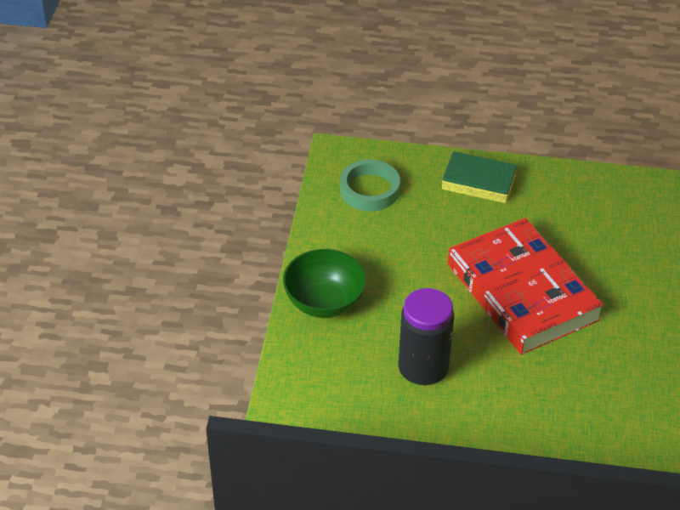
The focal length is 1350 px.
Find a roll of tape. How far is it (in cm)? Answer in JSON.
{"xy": [365, 200], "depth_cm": 214.1}
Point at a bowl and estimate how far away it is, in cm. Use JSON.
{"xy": [324, 282], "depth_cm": 204.4}
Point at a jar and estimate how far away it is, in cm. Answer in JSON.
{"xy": [426, 337], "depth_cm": 183.3}
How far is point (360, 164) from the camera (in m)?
2.198
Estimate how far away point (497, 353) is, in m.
1.959
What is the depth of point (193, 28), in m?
3.818
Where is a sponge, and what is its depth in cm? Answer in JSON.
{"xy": [478, 177], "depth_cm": 217.8}
